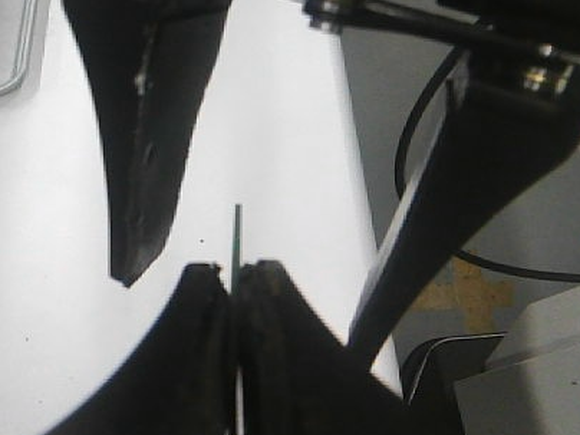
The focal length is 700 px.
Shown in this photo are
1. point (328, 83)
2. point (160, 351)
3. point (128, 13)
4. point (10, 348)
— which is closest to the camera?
point (160, 351)

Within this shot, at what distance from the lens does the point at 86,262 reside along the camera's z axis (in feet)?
1.130

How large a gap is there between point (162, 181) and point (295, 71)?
0.814 feet

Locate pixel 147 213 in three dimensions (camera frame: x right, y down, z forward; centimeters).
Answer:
(-3.3, -0.1, 16.0)

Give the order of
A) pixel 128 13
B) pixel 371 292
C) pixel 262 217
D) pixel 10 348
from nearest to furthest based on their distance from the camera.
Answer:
pixel 128 13 < pixel 371 292 < pixel 10 348 < pixel 262 217

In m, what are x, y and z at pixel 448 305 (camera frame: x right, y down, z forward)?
(0.239, 0.131, 1.119)

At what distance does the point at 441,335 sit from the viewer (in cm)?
109.5

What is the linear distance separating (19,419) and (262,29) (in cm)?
24.6

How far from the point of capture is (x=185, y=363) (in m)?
0.088

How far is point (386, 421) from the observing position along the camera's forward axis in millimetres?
74

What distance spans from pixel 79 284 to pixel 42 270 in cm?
2.1

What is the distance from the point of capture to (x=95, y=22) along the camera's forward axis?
0.431ft

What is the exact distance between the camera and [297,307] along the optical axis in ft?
0.346

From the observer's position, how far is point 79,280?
340 mm

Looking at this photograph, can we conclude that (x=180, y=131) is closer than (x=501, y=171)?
No

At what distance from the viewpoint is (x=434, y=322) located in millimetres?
1109

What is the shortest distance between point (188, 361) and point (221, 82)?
31.9cm

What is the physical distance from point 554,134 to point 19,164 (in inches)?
12.29

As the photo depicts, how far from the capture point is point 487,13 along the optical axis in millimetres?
117

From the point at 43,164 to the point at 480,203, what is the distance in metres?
0.289

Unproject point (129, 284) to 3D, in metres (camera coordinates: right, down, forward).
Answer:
(-0.039, 0.017, 0.173)

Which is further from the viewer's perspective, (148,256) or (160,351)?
(148,256)

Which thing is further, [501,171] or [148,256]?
[148,256]
